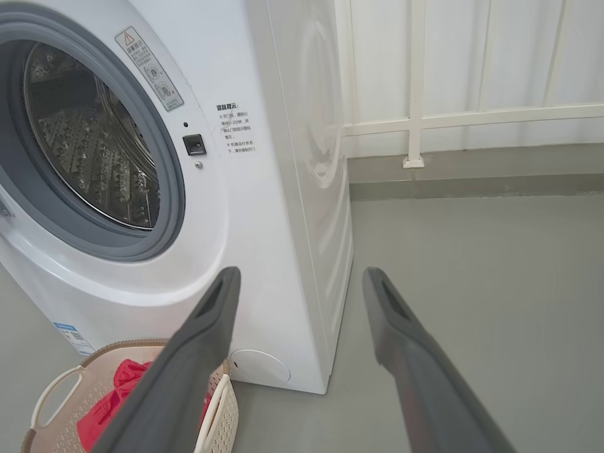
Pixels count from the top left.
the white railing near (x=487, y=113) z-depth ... 87.8 cm.
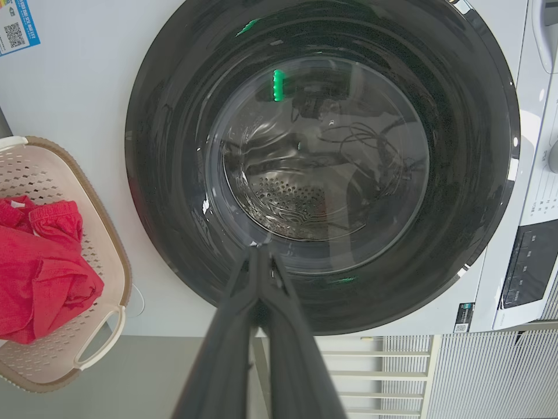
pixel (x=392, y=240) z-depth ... 37.7 cm.
